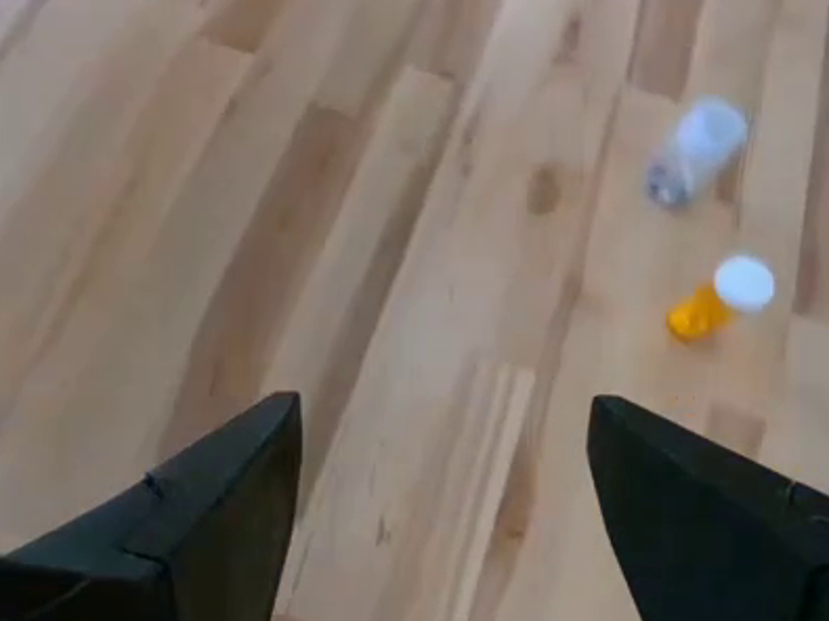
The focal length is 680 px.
<question>Relative to the gripper, is the small yellow bottle at (739, 294) positioned on the left or the right in this image?</question>
<answer>Right</answer>
<question>Looking at this shot, are the fingertips on the right side of the white bottle at (708, 139)?</question>
<answer>No</answer>
<question>fingertips past the white bottle at (708, 139) after moving the gripper 400 mm forward?</question>
<answer>Yes</answer>
